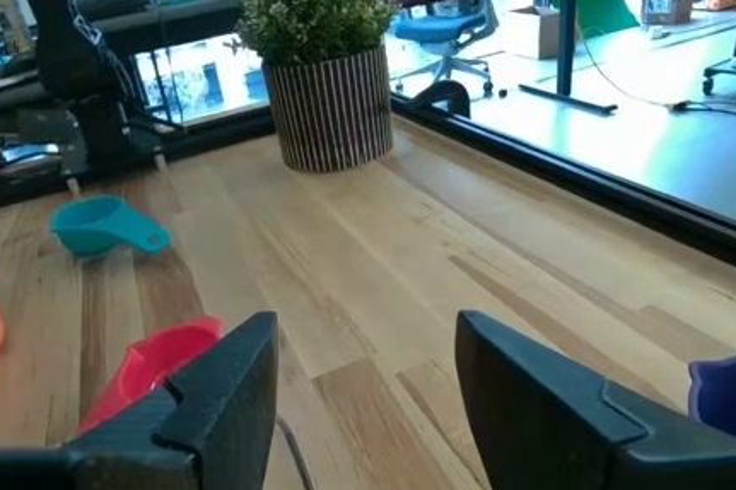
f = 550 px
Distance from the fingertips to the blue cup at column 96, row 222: 43.9 cm.
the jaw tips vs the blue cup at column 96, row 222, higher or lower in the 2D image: Lower.
